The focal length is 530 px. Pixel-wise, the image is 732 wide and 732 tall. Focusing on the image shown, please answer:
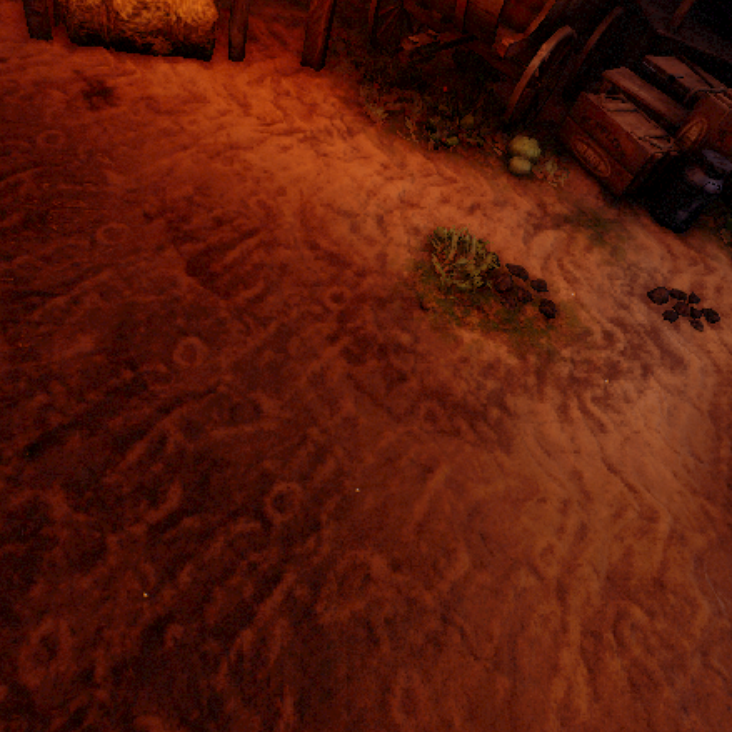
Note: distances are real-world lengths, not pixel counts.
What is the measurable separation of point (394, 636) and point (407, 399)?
1.23 metres

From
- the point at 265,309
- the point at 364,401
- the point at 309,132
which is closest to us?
the point at 364,401

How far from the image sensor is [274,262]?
11.7 ft

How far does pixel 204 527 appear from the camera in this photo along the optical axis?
2548mm

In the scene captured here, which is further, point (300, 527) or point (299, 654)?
point (300, 527)

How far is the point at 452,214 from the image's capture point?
4.35 meters

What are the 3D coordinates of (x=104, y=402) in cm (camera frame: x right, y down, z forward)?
(-126, 16, 277)

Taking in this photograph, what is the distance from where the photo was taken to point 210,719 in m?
2.18

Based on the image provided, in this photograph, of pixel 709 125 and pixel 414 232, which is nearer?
pixel 414 232

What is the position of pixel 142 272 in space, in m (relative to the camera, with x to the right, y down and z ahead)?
(-1.30, -0.57, 3.27)

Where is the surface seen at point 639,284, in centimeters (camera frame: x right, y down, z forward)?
(244, -73, 447)

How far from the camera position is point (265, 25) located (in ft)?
17.9

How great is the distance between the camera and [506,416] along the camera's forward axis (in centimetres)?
329

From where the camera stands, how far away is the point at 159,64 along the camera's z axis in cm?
453

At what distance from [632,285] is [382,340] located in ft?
8.30

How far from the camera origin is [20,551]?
7.71 ft

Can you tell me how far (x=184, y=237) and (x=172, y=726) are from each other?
101 inches

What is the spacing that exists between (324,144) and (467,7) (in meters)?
1.67

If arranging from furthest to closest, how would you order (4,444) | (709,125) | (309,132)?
(709,125), (309,132), (4,444)

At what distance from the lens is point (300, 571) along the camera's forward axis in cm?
253

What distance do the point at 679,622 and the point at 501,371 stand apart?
1.68 meters

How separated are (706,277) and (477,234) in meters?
2.42

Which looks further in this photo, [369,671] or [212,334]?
[212,334]
